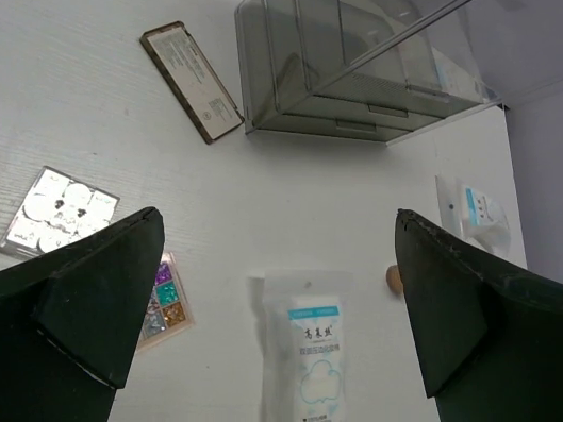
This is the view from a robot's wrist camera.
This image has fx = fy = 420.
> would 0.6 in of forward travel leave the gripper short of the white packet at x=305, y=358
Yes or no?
Yes.
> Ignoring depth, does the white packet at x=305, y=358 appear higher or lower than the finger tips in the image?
Lower.
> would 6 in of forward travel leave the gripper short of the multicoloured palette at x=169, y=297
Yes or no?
No.
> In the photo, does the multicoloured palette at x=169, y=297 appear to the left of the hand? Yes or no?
Yes.
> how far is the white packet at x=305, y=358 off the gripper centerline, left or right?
0.7 in to the right.
